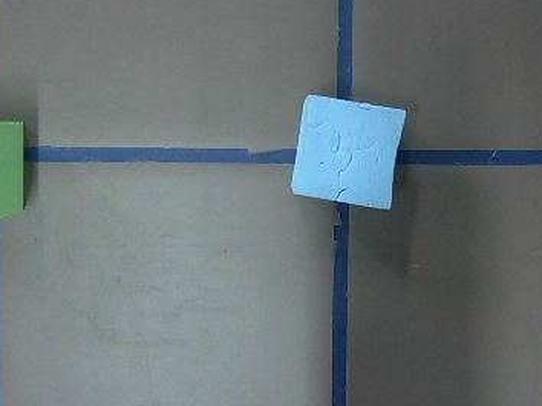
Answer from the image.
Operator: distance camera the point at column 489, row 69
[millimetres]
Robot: 465
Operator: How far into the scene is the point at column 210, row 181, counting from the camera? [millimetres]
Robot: 480
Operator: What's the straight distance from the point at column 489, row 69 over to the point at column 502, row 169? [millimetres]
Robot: 67
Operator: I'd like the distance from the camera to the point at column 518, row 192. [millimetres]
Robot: 473
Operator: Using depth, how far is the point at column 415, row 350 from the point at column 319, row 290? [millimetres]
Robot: 78
